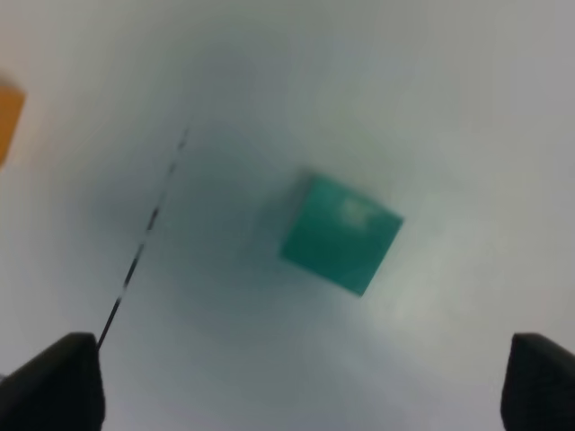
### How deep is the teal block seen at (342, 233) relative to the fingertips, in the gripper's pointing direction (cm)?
11.8 centimeters

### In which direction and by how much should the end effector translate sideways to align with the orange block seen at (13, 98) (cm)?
13.2 centimeters left

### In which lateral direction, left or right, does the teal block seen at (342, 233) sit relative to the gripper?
Right

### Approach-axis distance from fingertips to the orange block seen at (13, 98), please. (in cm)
15.5 centimeters

